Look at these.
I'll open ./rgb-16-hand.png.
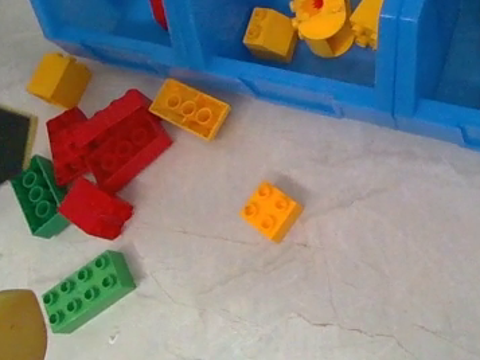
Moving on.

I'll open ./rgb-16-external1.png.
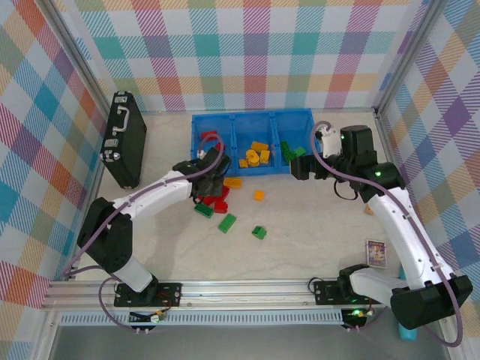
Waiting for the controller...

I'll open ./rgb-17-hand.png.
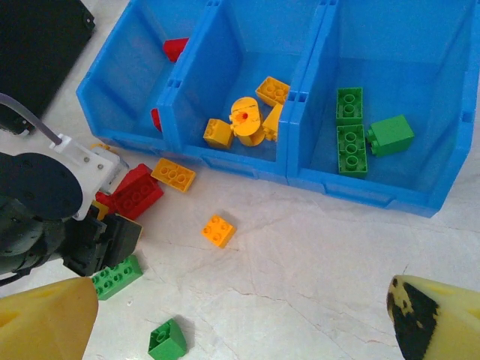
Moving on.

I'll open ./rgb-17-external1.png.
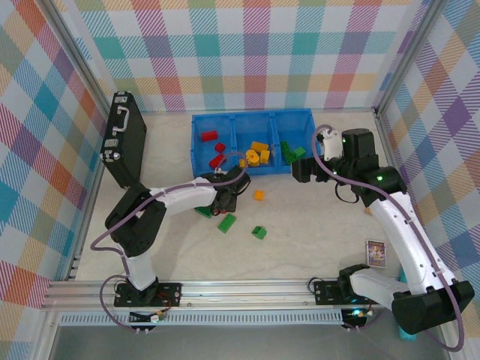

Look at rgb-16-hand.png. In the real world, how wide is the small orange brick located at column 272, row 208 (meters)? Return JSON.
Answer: {"estimate_m": 0.035}
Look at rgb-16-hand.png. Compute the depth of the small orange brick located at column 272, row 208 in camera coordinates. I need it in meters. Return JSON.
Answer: {"estimate_m": 0.368}
